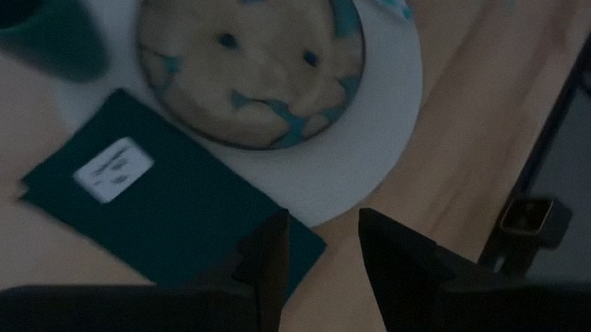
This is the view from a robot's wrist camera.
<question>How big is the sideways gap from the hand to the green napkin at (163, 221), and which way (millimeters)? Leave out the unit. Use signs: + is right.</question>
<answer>-129</answer>
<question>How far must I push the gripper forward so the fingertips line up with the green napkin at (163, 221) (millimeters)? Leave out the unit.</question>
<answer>133</answer>
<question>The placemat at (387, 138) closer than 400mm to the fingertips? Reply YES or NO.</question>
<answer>YES</answer>
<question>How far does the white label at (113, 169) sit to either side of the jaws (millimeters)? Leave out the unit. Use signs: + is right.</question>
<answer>-172</answer>
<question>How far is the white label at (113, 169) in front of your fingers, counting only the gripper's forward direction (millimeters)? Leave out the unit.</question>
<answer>146</answer>
